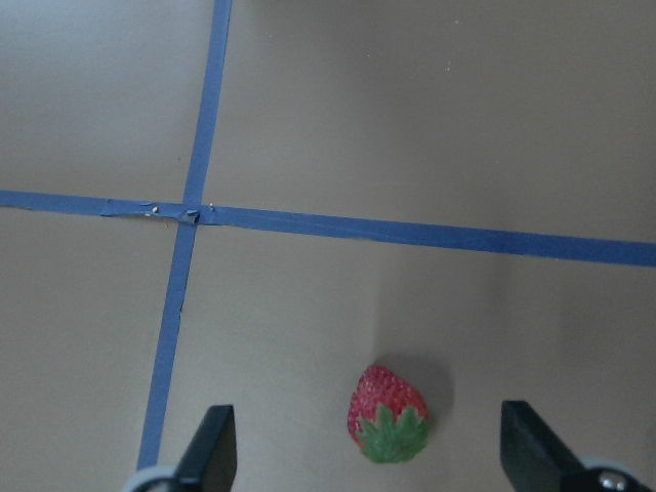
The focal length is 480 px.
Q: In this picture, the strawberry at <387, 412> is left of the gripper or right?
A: Should be right.
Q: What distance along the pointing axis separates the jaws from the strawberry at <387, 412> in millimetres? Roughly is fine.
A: 23 millimetres ahead.
